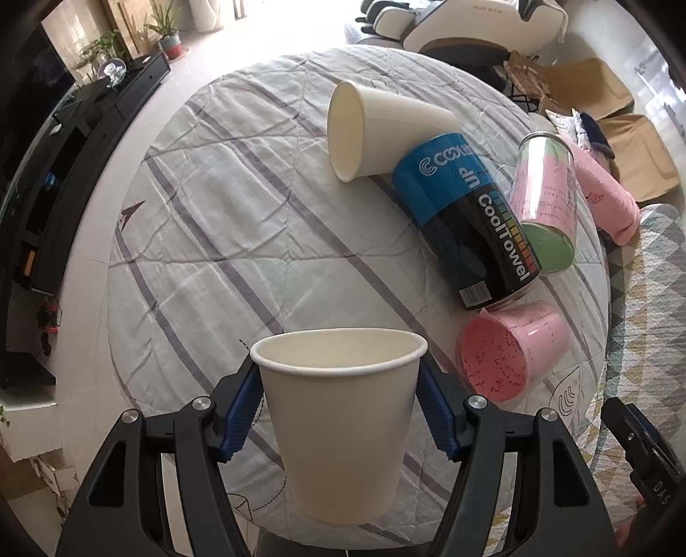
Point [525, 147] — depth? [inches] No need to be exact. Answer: around 7 inches
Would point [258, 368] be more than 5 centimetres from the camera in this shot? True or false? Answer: true
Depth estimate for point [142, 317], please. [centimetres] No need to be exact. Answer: around 15 centimetres
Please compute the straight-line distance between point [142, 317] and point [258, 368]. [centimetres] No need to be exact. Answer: around 12 centimetres
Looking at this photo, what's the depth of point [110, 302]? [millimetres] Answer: around 155 millimetres
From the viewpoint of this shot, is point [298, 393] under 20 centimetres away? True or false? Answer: true
